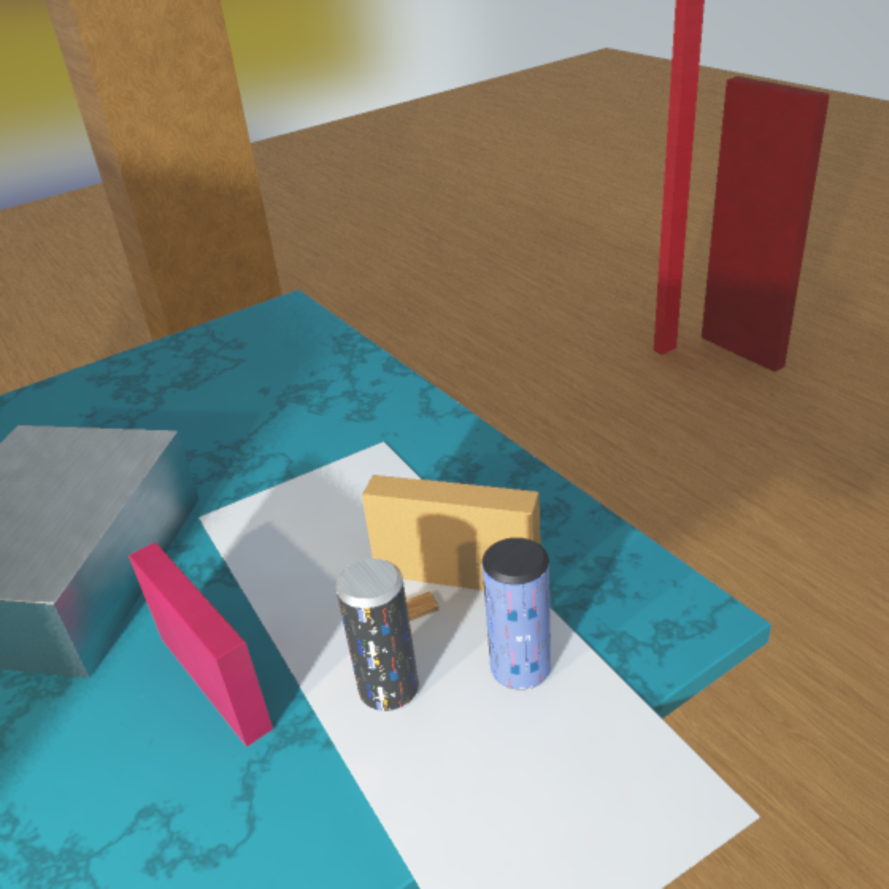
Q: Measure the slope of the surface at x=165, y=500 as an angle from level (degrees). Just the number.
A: 90
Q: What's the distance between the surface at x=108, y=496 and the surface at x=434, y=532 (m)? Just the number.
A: 0.326
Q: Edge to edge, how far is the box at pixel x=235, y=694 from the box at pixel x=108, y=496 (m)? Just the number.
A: 0.049
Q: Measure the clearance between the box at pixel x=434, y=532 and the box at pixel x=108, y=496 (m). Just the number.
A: 0.235
